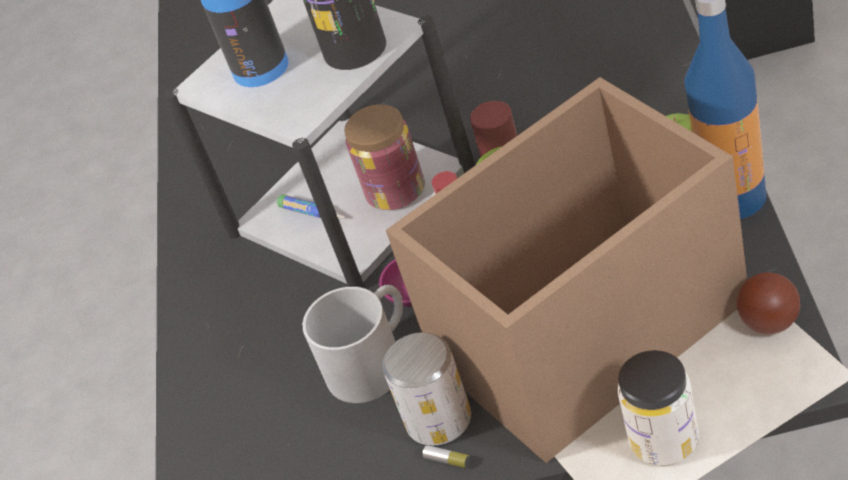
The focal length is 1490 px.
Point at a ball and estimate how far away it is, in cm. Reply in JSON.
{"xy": [768, 303], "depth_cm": 156.1}
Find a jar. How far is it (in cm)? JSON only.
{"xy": [384, 157], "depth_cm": 179.4}
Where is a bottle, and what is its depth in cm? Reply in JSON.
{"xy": [727, 103], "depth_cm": 160.9}
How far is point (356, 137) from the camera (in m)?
1.794
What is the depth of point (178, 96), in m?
1.747
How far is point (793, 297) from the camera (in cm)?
156.9
